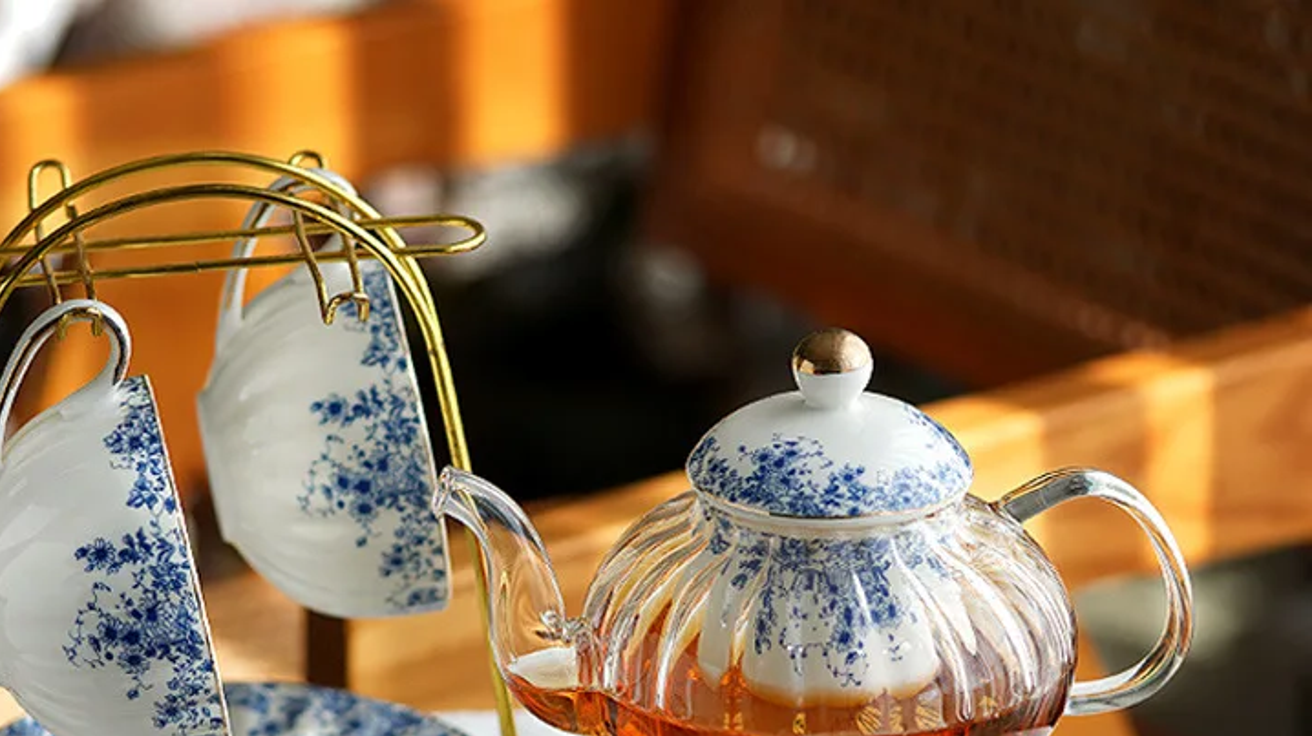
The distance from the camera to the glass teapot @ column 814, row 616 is 91.9 centimeters.
